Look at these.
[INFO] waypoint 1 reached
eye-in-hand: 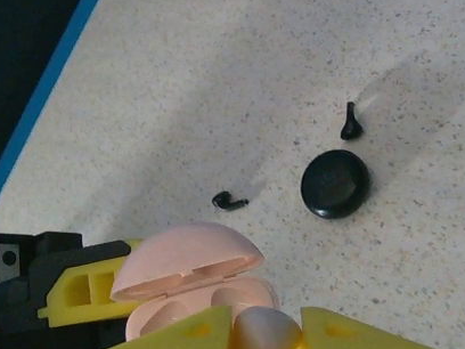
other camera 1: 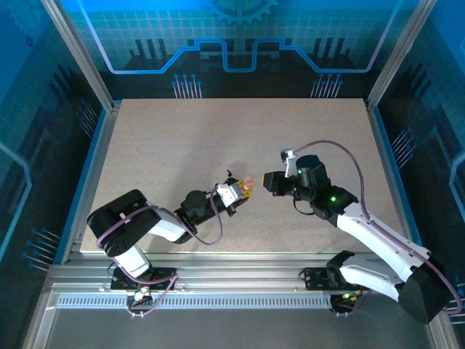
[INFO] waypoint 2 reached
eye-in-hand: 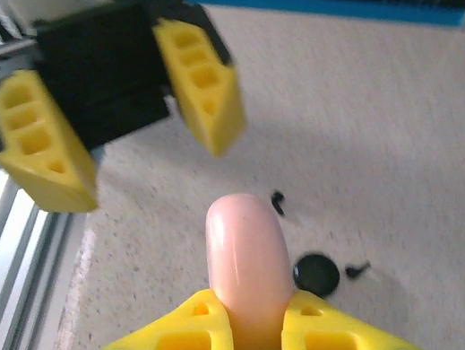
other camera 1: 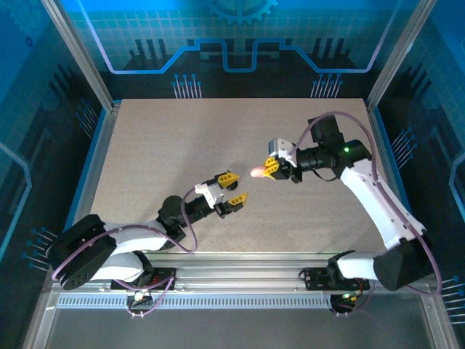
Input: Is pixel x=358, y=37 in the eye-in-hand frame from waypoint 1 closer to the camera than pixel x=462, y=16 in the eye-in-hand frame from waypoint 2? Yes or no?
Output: yes
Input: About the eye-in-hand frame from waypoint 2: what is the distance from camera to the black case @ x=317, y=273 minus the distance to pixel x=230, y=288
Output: roughly 27.6 cm
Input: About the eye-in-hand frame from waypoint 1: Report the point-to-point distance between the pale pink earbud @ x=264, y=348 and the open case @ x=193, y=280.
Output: roughly 6.3 cm
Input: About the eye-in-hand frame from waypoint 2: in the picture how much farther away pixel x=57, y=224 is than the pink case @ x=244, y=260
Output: roughly 31.1 cm
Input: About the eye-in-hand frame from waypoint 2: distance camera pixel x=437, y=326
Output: roughly 35.0 cm
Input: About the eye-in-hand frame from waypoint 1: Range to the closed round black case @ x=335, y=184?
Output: roughly 29.7 cm
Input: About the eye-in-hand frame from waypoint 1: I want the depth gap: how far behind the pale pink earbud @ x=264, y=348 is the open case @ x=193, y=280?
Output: roughly 6.0 cm
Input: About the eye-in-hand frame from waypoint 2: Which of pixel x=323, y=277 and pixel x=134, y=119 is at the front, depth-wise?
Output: pixel x=134, y=119
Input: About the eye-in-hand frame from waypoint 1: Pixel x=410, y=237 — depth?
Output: roughly 27.0 cm
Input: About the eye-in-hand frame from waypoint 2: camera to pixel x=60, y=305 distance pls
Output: roughly 34.4 cm
